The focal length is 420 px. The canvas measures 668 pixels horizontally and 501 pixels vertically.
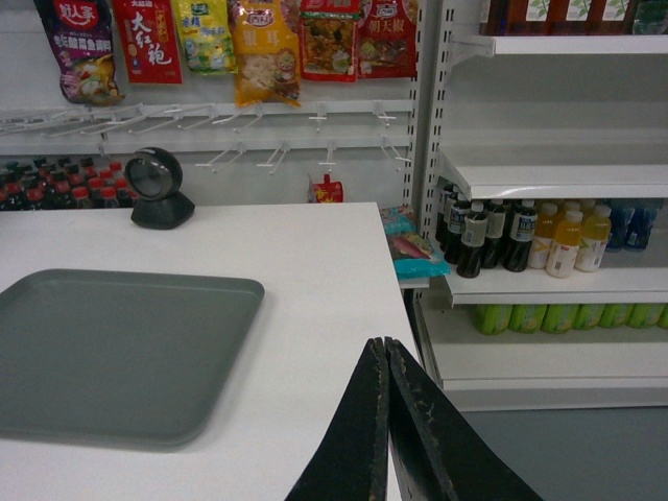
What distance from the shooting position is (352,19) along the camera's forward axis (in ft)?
3.335

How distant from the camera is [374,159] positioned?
1.227 m

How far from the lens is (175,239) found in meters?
0.693

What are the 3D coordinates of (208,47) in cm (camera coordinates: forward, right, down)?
(102.1, -32.6, -51.5)

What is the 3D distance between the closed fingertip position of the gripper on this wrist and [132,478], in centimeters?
33.6

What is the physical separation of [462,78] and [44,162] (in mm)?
1167

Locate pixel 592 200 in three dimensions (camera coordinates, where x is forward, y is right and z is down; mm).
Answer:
(1112, 667, -152)

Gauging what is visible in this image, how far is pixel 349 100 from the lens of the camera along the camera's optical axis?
44.70 inches

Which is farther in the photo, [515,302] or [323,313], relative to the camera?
[515,302]

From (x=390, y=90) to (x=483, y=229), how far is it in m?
0.448

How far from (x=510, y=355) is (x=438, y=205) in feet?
1.623

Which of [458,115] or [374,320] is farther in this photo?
[458,115]

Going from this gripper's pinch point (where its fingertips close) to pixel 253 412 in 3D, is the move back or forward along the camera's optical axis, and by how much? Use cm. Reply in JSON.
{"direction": "forward", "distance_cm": 29.2}

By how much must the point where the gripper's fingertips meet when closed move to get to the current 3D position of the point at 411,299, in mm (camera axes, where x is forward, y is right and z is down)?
(1307, 226, 115)

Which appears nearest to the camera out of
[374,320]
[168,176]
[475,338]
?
[374,320]

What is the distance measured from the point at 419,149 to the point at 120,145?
2.785ft

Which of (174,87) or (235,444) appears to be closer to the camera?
(235,444)

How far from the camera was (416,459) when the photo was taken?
0.249 feet

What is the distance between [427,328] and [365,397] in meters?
1.292

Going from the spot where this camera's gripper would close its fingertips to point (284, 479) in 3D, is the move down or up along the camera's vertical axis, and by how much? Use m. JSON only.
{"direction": "down", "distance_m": 0.157}

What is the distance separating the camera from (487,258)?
1140 mm

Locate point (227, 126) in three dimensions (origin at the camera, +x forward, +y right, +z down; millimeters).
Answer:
(1162, -318, -364)

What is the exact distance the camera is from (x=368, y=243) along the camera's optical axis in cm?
68.3

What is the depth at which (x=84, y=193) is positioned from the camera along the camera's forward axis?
0.975 metres

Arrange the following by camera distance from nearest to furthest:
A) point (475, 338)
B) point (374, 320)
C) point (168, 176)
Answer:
point (374, 320) < point (168, 176) < point (475, 338)

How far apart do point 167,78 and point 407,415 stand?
1.182 m

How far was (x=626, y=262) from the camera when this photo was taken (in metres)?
1.193
